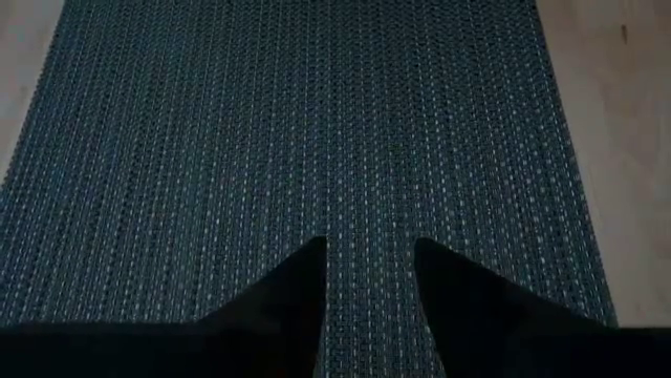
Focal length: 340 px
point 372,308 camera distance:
0.17 metres.
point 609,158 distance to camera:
0.18 metres.
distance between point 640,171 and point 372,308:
0.15 metres.
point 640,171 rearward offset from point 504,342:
0.11 metres.
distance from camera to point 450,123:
0.20 metres.
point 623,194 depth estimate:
0.17 metres.
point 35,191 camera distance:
0.22 metres.
